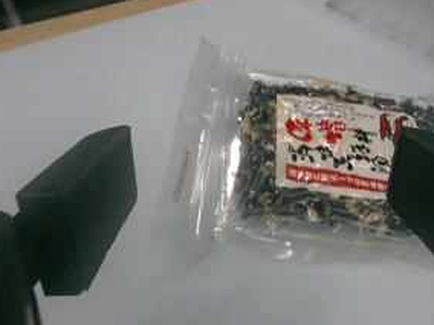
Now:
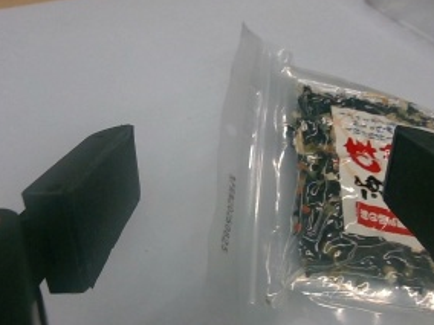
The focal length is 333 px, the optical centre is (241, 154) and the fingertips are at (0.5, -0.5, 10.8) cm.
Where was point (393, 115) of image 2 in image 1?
[332, 96]
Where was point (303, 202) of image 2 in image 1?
[244, 167]
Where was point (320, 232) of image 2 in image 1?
[256, 188]
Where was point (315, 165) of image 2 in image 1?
[257, 140]
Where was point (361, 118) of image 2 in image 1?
[302, 101]
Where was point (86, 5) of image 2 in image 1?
[82, 36]
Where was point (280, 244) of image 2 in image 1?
[223, 196]
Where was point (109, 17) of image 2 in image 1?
[100, 44]
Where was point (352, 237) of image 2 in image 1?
[280, 189]
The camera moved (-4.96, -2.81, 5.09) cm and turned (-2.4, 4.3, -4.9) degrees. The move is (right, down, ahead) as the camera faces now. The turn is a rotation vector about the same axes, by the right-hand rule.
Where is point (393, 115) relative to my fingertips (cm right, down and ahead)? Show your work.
Same point in image 1: (332, 96)
Lens distortion: small
Corrected for the turn = (332, 96) rotated by (2.4, -4.3, 4.9) degrees = (311, 90)
Parallax in x = 311 − 393 = -82 px
Pixels from centre = 311 − 241 = 70 px
Depth = (focal length × move right − pixels from centre × move ahead) / parallax = (333 × (-4.96) − 70 × 5.09) / (-82) = (-1651.68 − 356.3) / (-82) = -2007.98 / (-82) = 24.5 cm
Right of the camera = (x − centre x) × depth / focal length = (393 − 241) × 24.5 / 333 = 11.2 cm
Down from the camera = (y − centre y) × depth / focal length = (115 − 154) × 24.5 / 333 = -2.9 cm
From the fingertips = (right, down, depth) − fingertips = (11.2, -2.9, 24.5) − (0.5, -0.5, 10.8) = (10.7, -2.4, 13.7) cm
Would closing now pinch that exact spot? no
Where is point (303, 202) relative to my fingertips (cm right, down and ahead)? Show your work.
Same point in image 1: (244, 167)
Lens distortion: small
Corrected for the turn = (244, 167) rotated by (2.4, -4.3, 4.9) degrees = (218, 152)
Parallax in x = 218 − 303 = -85 px
Pixels from centre = 218 − 241 = -23 px
Depth = (focal length × move right − pixels from centre × move ahead) / parallax = (333 × (-4.96) − (-23) × 5.09) / (-85) = (-1651.68 − (-117.07)) / (-85) = -1534.61 / (-85) = 18.1 cm
Right of the camera = (x − centre x) × depth / focal length = (303 − 241) × 18.1 / 333 = 3.4 cm
Down from the camera = (y − centre y) × depth / focal length = (202 − 154) × 18.1 / 333 = 2.6 cm
From the fingertips = (right, down, depth) − fingertips = (3.4, 2.6, 18.1) − (0.5, -0.5, 10.8) = (2.9, 3.1, 7.3) cm
Would closing now pinch that exact spot? no
